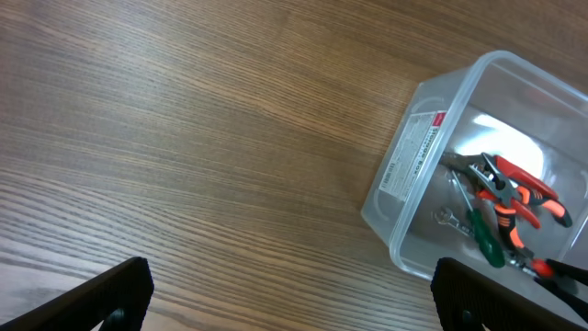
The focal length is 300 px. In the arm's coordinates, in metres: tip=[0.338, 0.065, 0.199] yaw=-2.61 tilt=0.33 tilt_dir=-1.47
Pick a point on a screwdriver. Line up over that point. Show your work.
Screwdriver: pixel (491, 248)
Spot straight below the gripper: (264, 167)
Offset right in the picture: about 0.253 m
Offset up in the picture: about -0.092 m
Picture right, in the arm's axes = (cos(yaw), sin(yaw)) = (cos(-2.61), sin(-2.61)) = (-0.862, -0.507)
Picture up, in the arm's axes = (-sin(yaw), cos(yaw)) = (0.507, -0.862)
Move = offset right * picture right + offset up * picture up = 0.253 * (-0.862, -0.507) + (-0.092) * (0.507, -0.862) = (-0.265, -0.049) m
Goal = tip + move = (0.338, 0.065) + (-0.265, -0.049) = (0.073, 0.016) m
Length of the move = sqrt((-0.265)^2 + (-0.049)^2) = 0.269 m
Lined up before moving (within 0.02 m)? 0.269 >= 0.02, so no
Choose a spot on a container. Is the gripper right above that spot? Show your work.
Container: pixel (494, 108)
Spot straight below the gripper: (264, 167)
Offset right in the picture: about 0.259 m
Offset up in the picture: about 0.064 m
Picture right, in the arm's axes = (cos(yaw), sin(yaw)) = (cos(-2.61), sin(-2.61)) = (-0.862, -0.507)
Picture up, in the arm's axes = (-sin(yaw), cos(yaw)) = (0.507, -0.862)
Move = offset right * picture right + offset up * picture up = 0.259 * (-0.862, -0.507) + 0.064 * (0.507, -0.862) = (-0.191, -0.186) m
Goal = tip + move = (0.338, 0.065) + (-0.191, -0.186) = (0.147, -0.121) m
Length of the move = sqrt((-0.191)^2 + (-0.186)^2) = 0.267 m
Lined up (within 0.02 m)? 0.267 >= 0.02, so no
